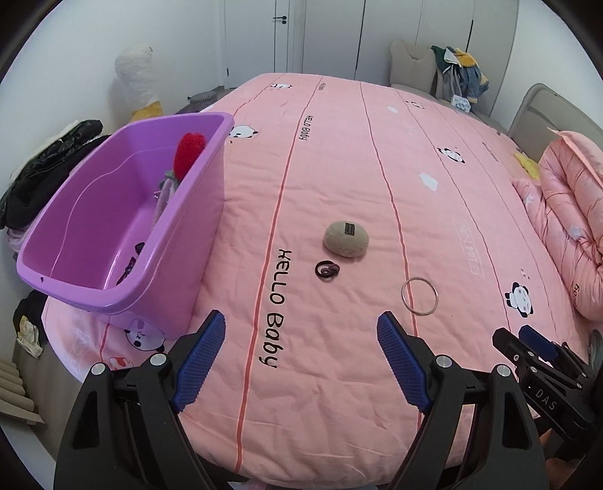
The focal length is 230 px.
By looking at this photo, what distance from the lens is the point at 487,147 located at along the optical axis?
843 mm

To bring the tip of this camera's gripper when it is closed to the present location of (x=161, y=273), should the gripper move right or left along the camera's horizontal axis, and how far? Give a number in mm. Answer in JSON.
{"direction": "left", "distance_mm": 133}

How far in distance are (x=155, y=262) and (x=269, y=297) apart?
0.676ft

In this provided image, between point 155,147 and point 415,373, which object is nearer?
point 415,373

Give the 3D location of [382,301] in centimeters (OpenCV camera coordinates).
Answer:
(12.9, 7.8, 34.8)

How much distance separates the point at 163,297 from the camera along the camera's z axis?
0.665 feet

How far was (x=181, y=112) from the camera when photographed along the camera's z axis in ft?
6.141

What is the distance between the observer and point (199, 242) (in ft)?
0.994

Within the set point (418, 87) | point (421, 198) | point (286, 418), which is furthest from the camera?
point (418, 87)

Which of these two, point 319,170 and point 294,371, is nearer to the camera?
point 294,371

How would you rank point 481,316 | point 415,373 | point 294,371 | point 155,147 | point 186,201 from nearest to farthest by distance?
point 415,373 → point 186,201 → point 294,371 → point 481,316 → point 155,147

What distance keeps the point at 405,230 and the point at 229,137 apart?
1.787ft

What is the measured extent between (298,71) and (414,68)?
3.761ft

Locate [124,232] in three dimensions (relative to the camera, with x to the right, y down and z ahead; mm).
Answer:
(-358, -40, 364)

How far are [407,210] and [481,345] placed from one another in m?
0.327

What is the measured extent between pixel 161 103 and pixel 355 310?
244.8 cm

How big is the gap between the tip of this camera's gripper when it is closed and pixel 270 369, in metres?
0.193

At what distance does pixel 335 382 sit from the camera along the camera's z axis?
271 mm

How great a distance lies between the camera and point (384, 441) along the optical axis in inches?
8.55

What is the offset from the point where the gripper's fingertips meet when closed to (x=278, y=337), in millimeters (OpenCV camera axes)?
(-33, 84, 176)

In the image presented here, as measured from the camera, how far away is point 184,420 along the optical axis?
21.6 centimetres

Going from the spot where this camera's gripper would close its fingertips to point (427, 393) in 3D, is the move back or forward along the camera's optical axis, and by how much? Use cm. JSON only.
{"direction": "back", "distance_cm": 7.0}

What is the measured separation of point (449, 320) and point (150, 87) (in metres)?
1.915

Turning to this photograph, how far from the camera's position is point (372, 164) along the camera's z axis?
570 millimetres

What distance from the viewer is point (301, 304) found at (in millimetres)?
338

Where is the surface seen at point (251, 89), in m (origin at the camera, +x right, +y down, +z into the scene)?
(-0.253, -0.813, 0.923)

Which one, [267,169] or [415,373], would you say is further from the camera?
[267,169]
